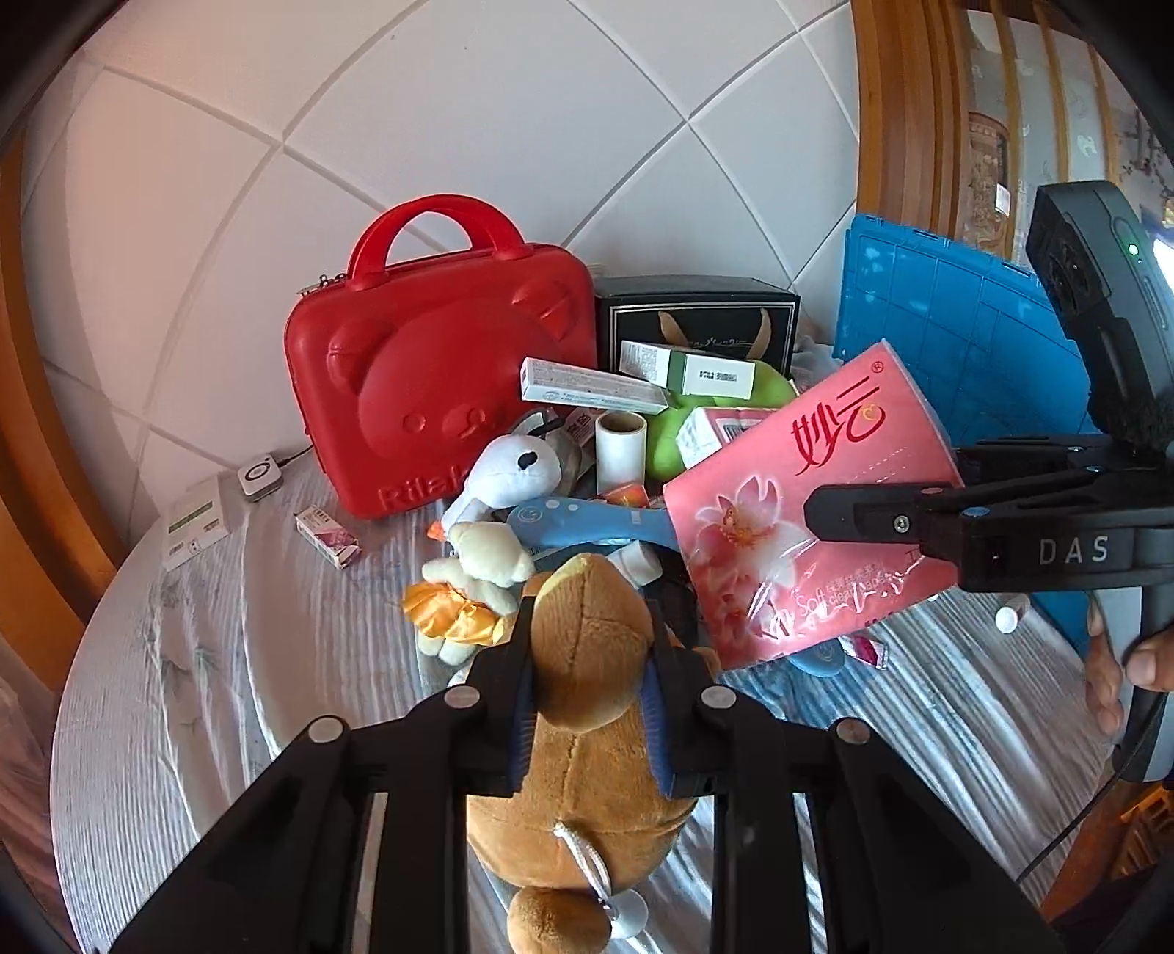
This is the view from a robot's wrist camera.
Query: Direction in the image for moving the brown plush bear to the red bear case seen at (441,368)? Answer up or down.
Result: up
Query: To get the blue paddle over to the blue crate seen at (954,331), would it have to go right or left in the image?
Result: right
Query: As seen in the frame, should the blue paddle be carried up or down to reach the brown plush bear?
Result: down
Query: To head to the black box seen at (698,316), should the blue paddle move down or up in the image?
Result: up
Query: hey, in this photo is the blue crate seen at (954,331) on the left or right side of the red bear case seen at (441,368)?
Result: right
